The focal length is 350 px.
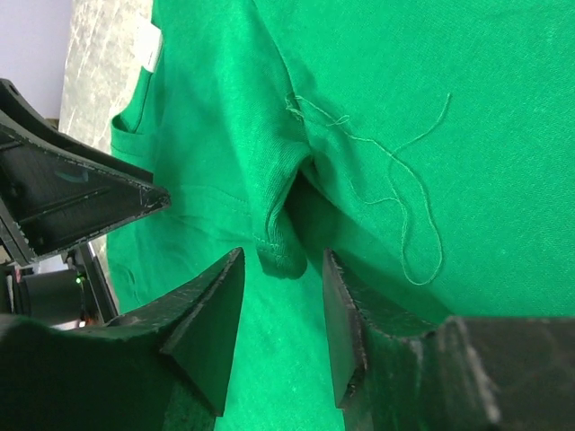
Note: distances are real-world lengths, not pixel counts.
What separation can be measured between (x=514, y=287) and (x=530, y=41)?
0.227ft

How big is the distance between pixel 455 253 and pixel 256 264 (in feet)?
0.353

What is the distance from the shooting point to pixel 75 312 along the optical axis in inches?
15.84

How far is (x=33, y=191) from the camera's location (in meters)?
0.192

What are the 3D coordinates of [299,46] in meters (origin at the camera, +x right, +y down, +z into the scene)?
(0.002, -0.073, 0.154)

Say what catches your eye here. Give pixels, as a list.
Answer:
- loose green thread [403, 206]

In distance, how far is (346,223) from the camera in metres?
0.146

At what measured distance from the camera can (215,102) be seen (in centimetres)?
20.1

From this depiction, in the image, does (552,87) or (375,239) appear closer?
(552,87)

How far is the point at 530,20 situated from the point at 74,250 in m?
0.507

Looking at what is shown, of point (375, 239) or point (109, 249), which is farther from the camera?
point (109, 249)

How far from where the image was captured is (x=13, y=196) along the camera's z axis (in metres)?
0.187

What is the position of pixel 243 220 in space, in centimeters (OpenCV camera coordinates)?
(-2.7, 0.4, 18.6)

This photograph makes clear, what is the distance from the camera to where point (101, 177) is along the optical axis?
0.207 metres

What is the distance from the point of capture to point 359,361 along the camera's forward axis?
0.061 m

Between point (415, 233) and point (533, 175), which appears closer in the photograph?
point (533, 175)

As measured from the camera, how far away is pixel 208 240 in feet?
0.739
